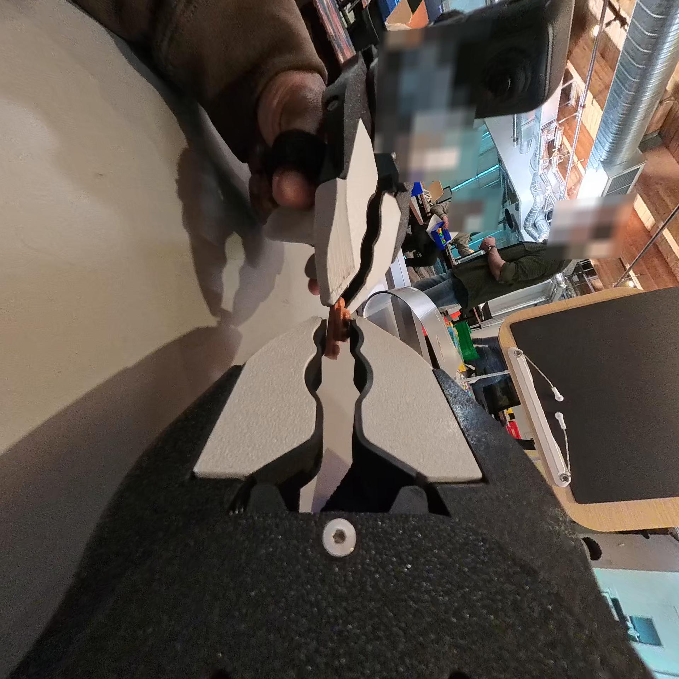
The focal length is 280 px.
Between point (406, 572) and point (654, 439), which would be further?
point (654, 439)

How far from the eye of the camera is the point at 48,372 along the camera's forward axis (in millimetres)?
101

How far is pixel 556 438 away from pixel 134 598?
55.4 cm

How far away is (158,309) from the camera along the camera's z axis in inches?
5.59

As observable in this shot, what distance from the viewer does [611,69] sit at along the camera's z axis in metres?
3.36

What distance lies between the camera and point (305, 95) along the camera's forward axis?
0.16 m

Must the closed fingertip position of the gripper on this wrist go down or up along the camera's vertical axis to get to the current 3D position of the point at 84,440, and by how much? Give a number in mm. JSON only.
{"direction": "down", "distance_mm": 45}

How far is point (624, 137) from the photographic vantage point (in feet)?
9.41

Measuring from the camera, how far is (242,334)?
18.4cm

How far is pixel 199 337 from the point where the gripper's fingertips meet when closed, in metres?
0.08

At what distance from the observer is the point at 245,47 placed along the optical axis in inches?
6.73

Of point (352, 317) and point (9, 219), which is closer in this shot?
point (9, 219)

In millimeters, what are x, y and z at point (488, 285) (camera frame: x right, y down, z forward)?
(999, -365, 1914)

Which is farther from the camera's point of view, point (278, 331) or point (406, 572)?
point (278, 331)

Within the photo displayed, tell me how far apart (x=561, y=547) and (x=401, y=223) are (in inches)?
7.23

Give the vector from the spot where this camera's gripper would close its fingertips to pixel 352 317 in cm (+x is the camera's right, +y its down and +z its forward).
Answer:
(1.6, -1.8, 20.2)

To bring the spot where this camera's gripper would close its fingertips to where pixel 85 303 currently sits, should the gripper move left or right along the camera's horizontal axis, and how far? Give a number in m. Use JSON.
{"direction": "left", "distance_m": 0.104}

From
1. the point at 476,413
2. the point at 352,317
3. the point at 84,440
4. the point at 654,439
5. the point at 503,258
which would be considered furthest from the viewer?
the point at 503,258

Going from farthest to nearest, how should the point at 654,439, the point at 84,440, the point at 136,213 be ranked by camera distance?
1. the point at 654,439
2. the point at 136,213
3. the point at 84,440

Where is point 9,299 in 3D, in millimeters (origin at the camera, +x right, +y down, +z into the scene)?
(-114, -14, 98)

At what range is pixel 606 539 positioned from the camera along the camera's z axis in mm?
4488

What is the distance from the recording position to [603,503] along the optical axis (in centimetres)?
40.6

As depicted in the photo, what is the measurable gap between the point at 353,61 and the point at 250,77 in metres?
0.08

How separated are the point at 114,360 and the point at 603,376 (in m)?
0.60

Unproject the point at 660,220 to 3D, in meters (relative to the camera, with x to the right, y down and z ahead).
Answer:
(3.838, -1.429, 3.411)

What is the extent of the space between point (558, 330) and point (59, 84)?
61.6cm

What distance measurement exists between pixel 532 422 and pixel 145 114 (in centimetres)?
57.2
